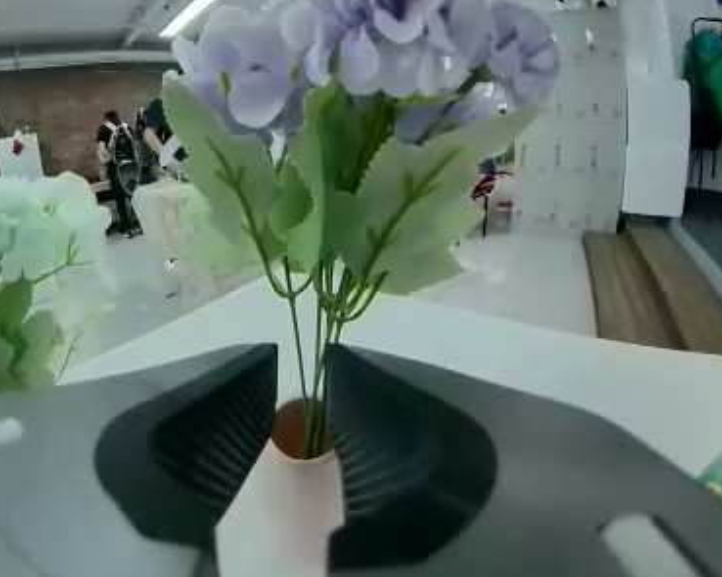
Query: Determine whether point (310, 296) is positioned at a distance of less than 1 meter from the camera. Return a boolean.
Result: true
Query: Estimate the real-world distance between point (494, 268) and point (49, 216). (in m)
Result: 2.206 meters
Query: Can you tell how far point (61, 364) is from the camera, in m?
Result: 0.106 meters
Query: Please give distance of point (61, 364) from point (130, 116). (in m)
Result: 4.755 meters
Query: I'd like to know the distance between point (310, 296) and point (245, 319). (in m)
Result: 0.108 meters
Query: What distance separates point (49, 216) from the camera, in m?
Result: 0.089 meters
